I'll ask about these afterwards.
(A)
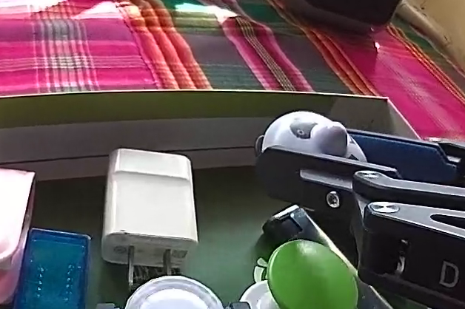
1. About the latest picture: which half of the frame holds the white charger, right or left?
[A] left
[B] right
[A] left
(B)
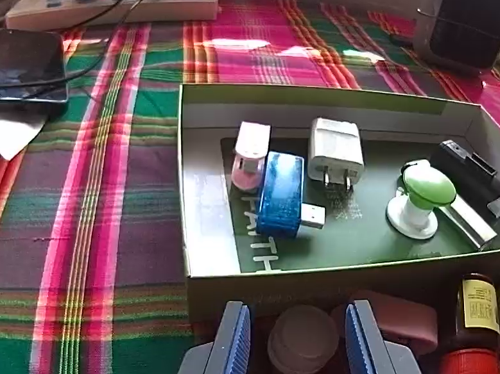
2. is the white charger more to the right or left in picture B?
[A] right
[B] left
[A] right
